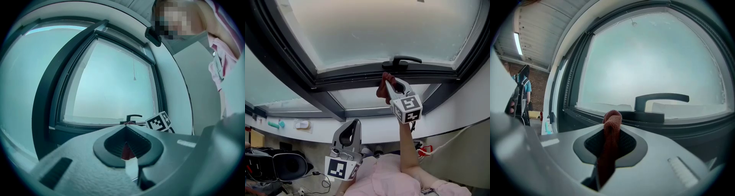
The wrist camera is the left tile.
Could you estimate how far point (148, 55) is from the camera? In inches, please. approx. 33.2 in
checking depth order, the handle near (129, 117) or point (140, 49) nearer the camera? the handle near (129, 117)
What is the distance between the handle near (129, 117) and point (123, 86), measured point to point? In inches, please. approx. 9.5 in
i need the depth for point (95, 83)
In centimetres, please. approx. 35.2 cm
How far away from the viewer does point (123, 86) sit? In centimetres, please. approx. 45.5 cm
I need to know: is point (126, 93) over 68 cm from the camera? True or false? false
